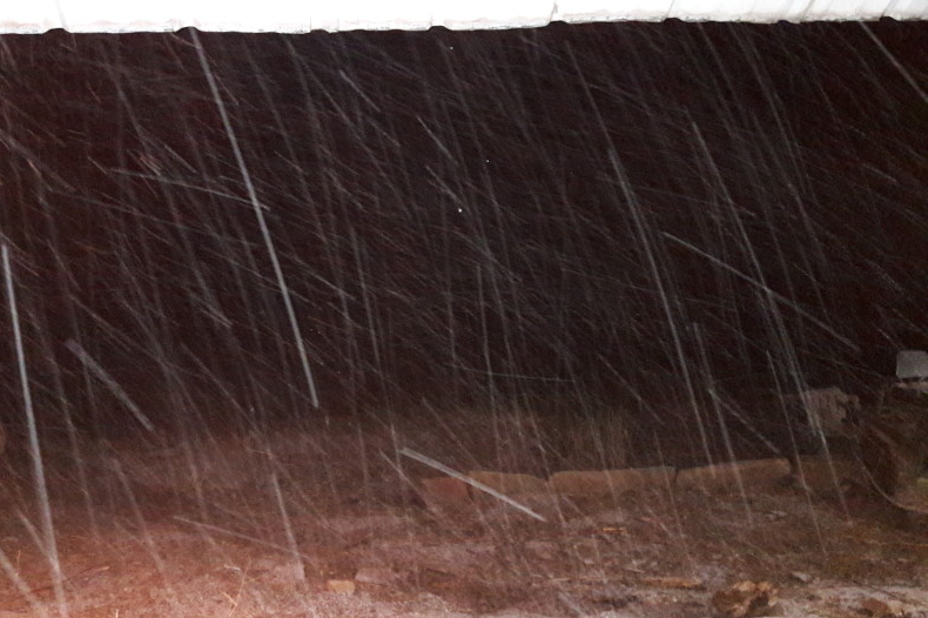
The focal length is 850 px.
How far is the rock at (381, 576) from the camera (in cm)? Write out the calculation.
Endpoints: (354, 577), (401, 577)
Real span ≈ 25.4 cm
Apparent span = 401 - 354 = 47 px
Depth = focal length · real span / apparent span = 850 · 25.4 / 47 = 459.4 cm
